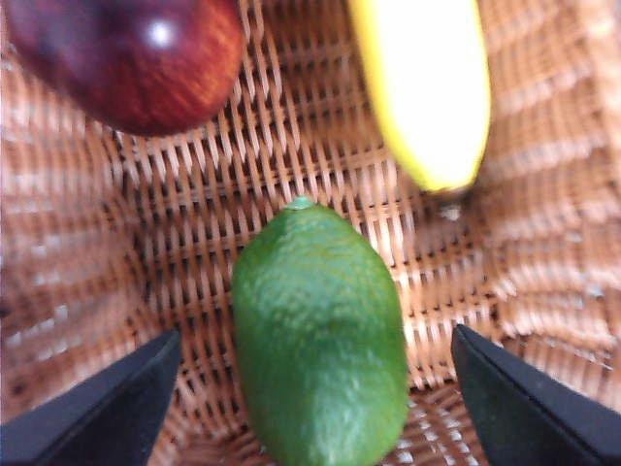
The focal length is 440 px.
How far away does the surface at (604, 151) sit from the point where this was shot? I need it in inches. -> 4.9
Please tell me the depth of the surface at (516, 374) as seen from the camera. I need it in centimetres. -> 9.2
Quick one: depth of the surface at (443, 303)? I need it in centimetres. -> 17.6
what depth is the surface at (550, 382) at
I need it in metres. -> 0.089
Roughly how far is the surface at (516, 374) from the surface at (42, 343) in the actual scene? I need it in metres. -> 0.128
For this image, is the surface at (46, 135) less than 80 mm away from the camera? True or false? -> false
